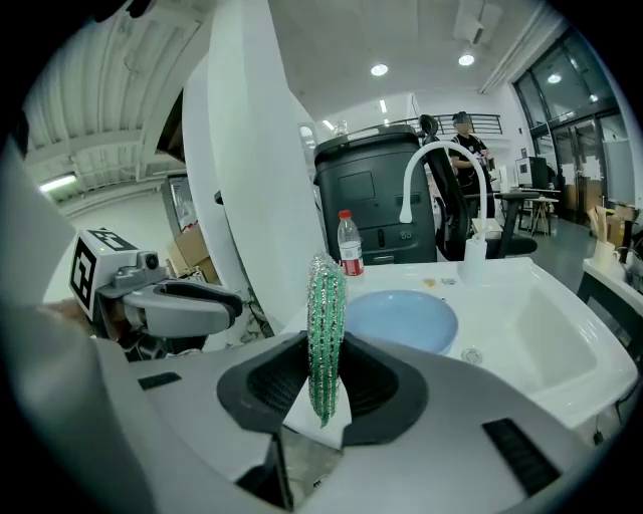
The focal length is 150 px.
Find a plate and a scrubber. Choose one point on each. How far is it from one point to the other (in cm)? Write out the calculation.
Plate: pixel (397, 320), depth ~ 31.4 cm
Scrubber: pixel (327, 322), depth ~ 8.4 cm
Gap in the image plane ~ 19.9 cm
Depth gap = 31.4 - 8.4 = 23.0 cm
Total distance = sqrt(gap in the image plane**2 + depth gap**2) = sqrt(19.9**2 + 23.0**2) = 30.4 cm
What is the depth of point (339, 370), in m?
0.09
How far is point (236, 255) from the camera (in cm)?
107.5
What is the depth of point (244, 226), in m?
0.43
